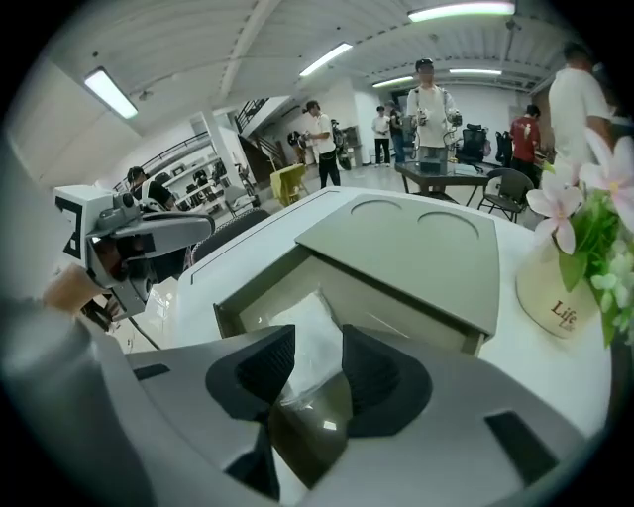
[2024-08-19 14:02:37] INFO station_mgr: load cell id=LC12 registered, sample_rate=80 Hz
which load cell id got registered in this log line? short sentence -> The registered load cell id is LC12.
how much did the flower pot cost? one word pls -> Unknown
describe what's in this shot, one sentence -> A gripper holds a clear and white plastic packet over an open grey-green box on a white table, with a flower pot to the right and several people standing in a workshop-like room behind.
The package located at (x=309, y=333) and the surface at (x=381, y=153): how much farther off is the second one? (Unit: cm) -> 352 cm.
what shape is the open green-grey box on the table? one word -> Rectangular
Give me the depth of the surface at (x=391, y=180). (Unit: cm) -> 278 cm.
